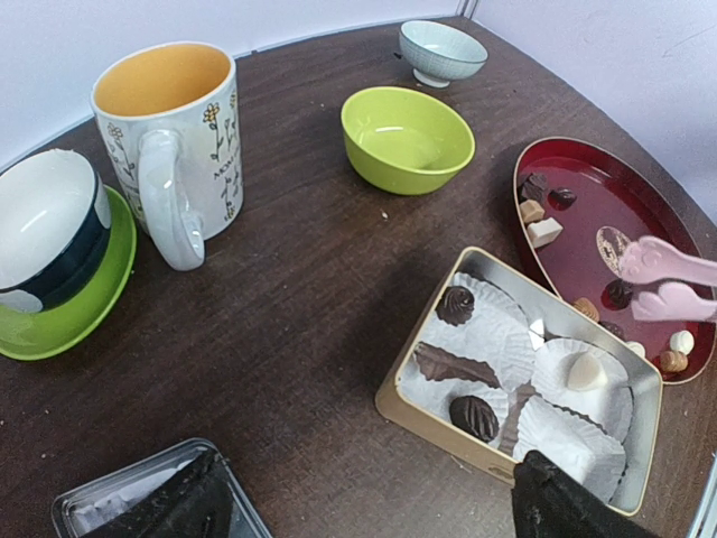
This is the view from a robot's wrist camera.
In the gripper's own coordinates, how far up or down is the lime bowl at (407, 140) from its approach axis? Up by 6.7 cm
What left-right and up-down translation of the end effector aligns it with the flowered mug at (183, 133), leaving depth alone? Left by 9.6 cm / up by 8.6 cm
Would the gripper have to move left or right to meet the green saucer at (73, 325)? Left
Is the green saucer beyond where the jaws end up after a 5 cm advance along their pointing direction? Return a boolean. True
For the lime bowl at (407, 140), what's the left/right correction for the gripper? Right by 3.2 cm
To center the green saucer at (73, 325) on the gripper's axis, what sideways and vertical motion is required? Left by 20.2 cm / down by 2.4 cm
